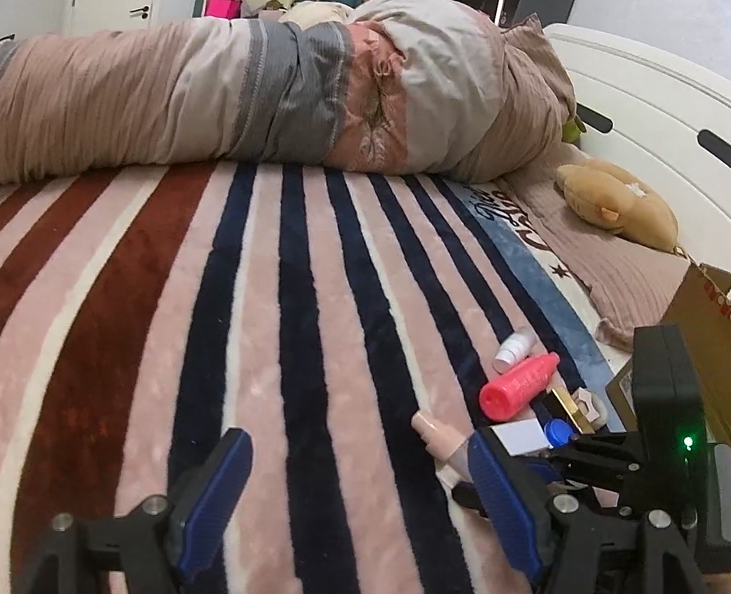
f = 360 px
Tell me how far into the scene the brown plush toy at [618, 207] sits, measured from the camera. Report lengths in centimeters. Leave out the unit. 45.5
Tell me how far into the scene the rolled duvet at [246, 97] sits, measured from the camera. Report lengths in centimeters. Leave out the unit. 41.4
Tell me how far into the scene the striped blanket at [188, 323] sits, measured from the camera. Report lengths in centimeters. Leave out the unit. 25.2
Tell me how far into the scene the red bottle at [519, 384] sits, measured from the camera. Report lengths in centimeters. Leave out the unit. 25.1
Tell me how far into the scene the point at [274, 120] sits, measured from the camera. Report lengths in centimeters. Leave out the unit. 45.0
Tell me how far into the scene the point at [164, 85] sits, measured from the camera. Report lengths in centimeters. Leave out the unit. 35.7
